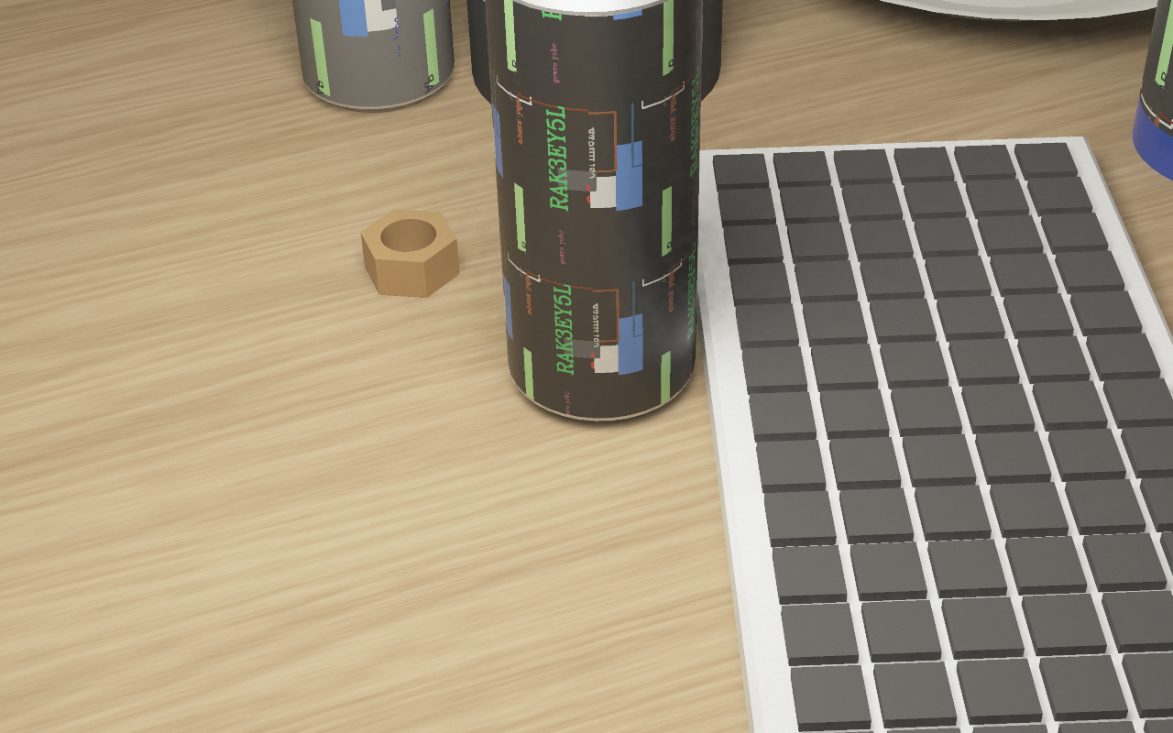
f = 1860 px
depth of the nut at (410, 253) 553 millimetres
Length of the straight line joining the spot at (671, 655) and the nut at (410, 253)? 163 millimetres
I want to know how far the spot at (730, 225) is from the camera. 558 millimetres
